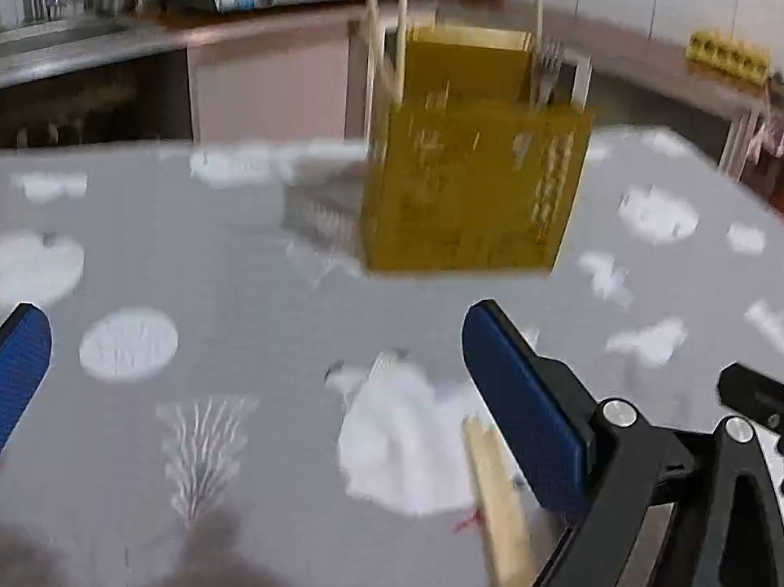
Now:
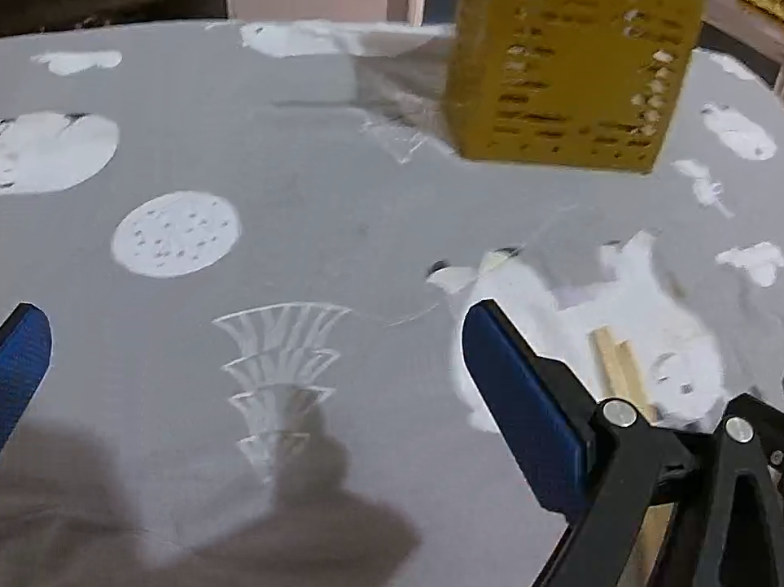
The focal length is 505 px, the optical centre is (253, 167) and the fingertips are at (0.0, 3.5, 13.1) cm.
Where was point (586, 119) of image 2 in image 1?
[482, 234]
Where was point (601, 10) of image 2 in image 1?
[488, 144]
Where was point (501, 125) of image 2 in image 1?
[402, 244]
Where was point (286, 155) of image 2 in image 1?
[219, 278]
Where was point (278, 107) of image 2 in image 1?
[215, 234]
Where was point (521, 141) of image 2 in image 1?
[421, 256]
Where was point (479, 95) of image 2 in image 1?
[382, 222]
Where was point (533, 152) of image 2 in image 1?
[433, 264]
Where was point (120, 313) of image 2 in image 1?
[85, 405]
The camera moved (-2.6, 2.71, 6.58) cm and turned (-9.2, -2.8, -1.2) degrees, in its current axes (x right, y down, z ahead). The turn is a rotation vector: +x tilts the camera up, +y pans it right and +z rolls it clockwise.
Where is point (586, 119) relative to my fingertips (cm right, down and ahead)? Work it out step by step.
Match in image 1: (482, 234)
Lens distortion: too large to triangulate
Depth by eye ~ 25.6 cm
Right of the camera ~ 20.2 cm
Down from the camera ~ -2.9 cm
Offset = (right, down, depth) - fingertips = (20.2, -2.9, 25.6) - (0.0, 3.5, 13.1) = (20.2, -6.4, 12.5) cm
Would the fingertips close on that exact spot? no
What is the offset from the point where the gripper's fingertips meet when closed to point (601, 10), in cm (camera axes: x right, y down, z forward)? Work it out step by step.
Match in image 1: (488, 144)
Lens distortion: too large to triangulate
Depth by eye ~ 21.8 cm
Right of the camera ~ 19.1 cm
Down from the camera ~ -8.6 cm
Offset = (right, down, depth) - fingertips = (19.1, -8.6, 21.8) - (0.0, 3.5, 13.1) = (19.1, -12.1, 8.7) cm
Would the fingertips close on that exact spot? no
